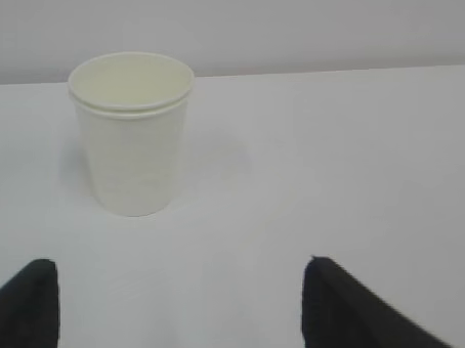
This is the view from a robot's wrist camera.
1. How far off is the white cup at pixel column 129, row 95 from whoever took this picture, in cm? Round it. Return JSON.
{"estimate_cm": 31}
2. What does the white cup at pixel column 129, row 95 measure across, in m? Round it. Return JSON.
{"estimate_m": 0.06}
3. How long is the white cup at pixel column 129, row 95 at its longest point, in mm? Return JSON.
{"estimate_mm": 103}
